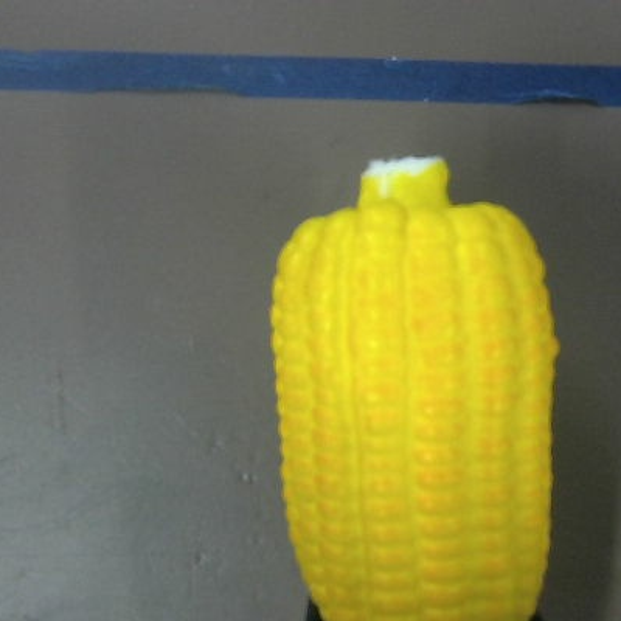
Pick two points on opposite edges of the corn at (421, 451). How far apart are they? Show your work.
Real size ≈ 4.9 cm
Opposite edges: (283, 451), (550, 451)
Apparent size = 550 − 283 = 267 px
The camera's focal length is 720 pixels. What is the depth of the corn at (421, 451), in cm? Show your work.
Depth = focal length × real size / apparent size = 720 × 4.9 / 267 = 13.2 cm
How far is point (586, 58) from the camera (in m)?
0.179
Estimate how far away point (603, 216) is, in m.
0.185
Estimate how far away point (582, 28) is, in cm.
17.8
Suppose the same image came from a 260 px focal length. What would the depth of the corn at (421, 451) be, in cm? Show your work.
Depth = focal length × real size / apparent size = 260 × 4.9 / 267 = 4.8 cm
